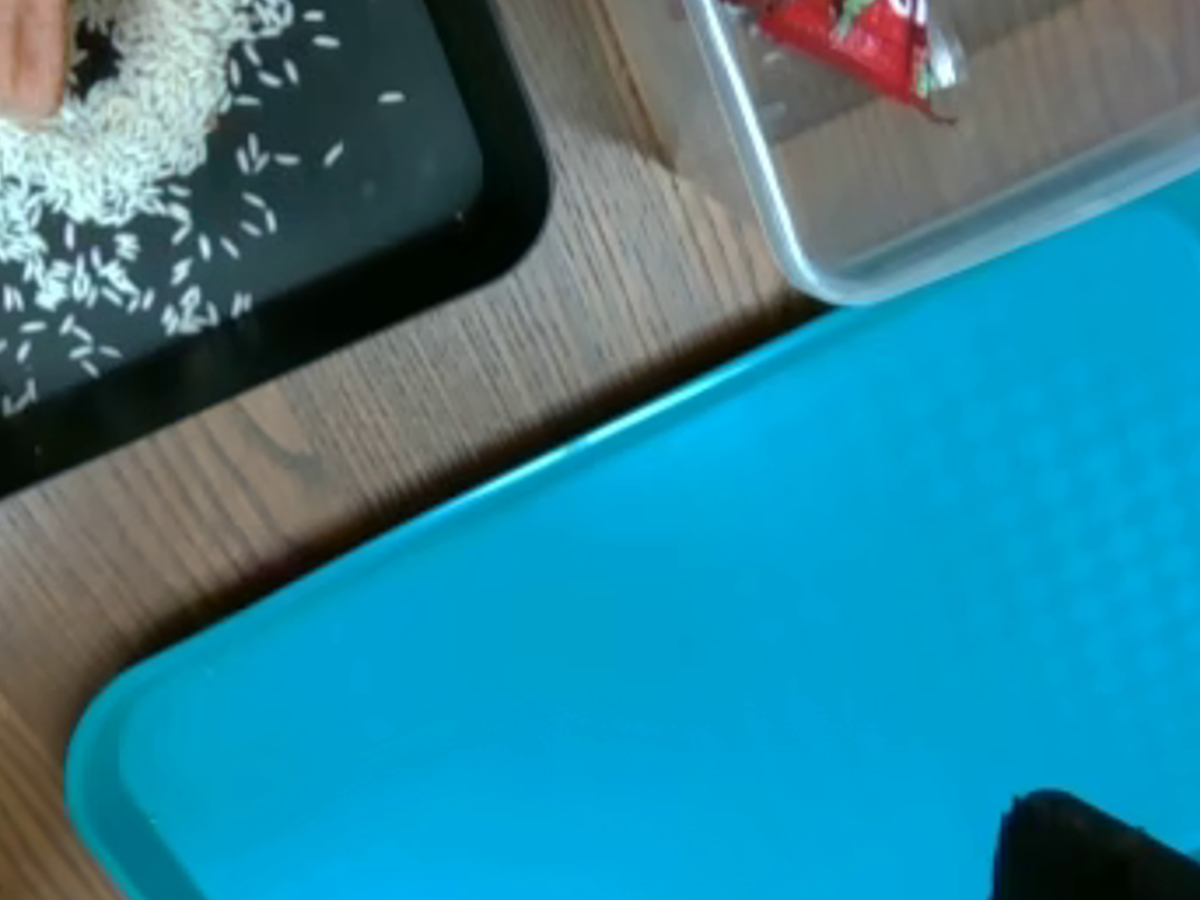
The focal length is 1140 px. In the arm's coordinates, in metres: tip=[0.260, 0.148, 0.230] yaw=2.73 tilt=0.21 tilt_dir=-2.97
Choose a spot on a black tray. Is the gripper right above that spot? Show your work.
Black tray: pixel (397, 239)
Where the gripper would land: (311, 269)
Offset right in the picture ≈ 0.024 m
Offset up in the picture ≈ 0.008 m
Picture right, in the arm's axes = (cos(yaw), sin(yaw)) = (cos(2.73), sin(2.73)) = (-0.916, 0.400)
Picture up, in the arm's axes = (-sin(yaw), cos(yaw)) = (-0.400, -0.916)
Move = offset right · picture right + offset up · picture up = 0.024 · (-0.916, 0.400) + 0.008 · (-0.400, -0.916) = (-0.025, 0.002) m
New position = tip + move = (0.260, 0.148) + (-0.025, 0.002) = (0.235, 0.150) m
Length of the move = √((-0.025)² + 0.002²) = 0.025 m
Lined up (within 0.02 m)? 0.025 ≥ 0.02, so no
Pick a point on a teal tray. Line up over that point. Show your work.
Teal tray: pixel (561, 793)
Where the gripper would land: (311, 269)
Offset right in the picture ≈ 0.079 m
Offset up in the picture ≈ -0.184 m
Picture right, in the arm's axes = (cos(yaw), sin(yaw)) = (cos(2.73), sin(2.73)) = (-0.916, 0.400)
Picture up, in the arm's axes = (-sin(yaw), cos(yaw)) = (-0.400, -0.916)
Move = offset right · picture right + offset up · picture up = 0.079 · (-0.916, 0.400) + (-0.184) · (-0.400, -0.916) = (0.001, 0.200) m
New position = tip + move = (0.260, 0.148) + (0.001, 0.200) = (0.261, 0.348) m
Length of the move = √(0.001² + 0.200²) = 0.200 m
Lined up already (within 0.02 m)? 0.200 ≥ 0.02, so no
